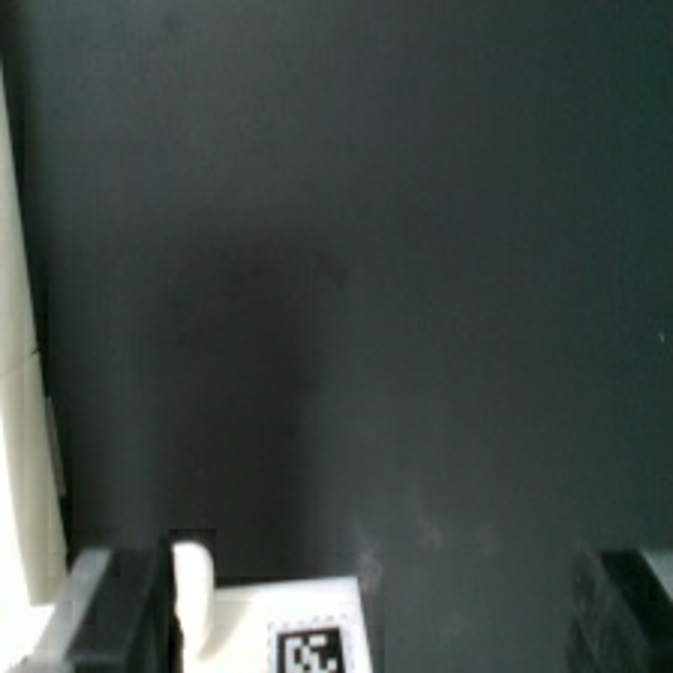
[INFO] farther object (the spot at pixel x=73, y=58 | the spot at pixel x=461, y=316): The spot at pixel x=461, y=316
